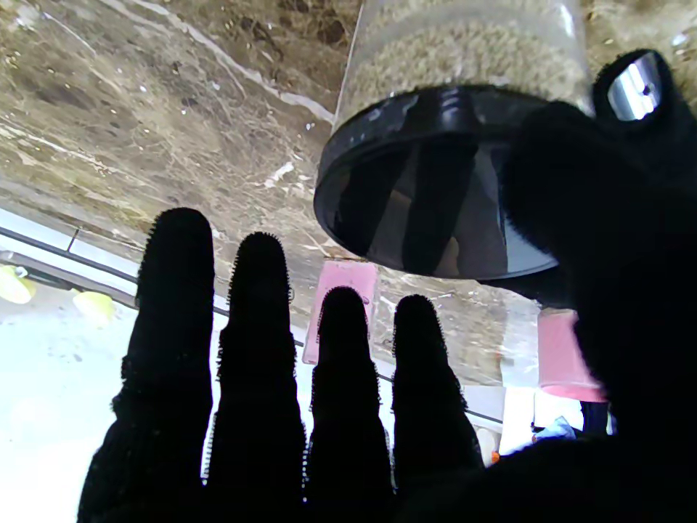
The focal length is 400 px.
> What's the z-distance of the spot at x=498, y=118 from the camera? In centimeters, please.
about 9.3 cm
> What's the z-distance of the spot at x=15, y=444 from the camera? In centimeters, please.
about 38.1 cm
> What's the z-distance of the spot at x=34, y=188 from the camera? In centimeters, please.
about 36.8 cm
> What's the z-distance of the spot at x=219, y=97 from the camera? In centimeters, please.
about 21.7 cm
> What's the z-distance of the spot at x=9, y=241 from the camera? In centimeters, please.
about 43.3 cm
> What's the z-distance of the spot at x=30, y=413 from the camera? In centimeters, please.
about 39.8 cm
